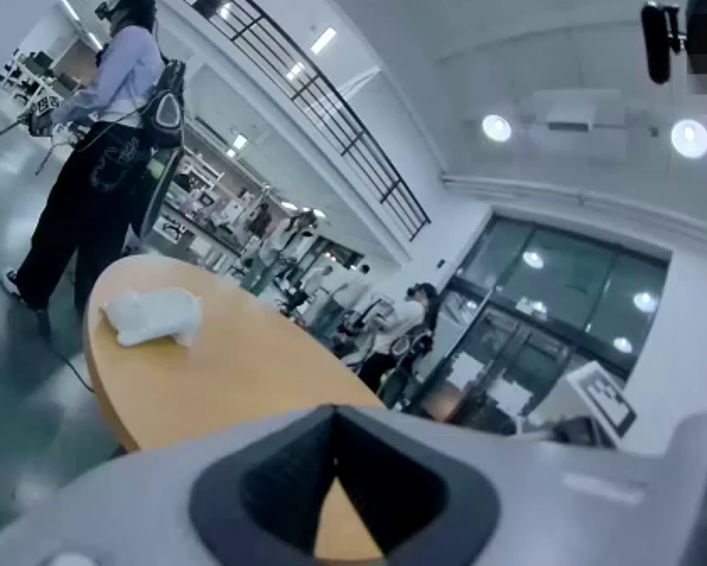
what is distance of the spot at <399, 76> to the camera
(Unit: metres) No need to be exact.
3.8 m

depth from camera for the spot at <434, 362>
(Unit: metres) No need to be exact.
4.3 m

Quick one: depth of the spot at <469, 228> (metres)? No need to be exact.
4.8 m

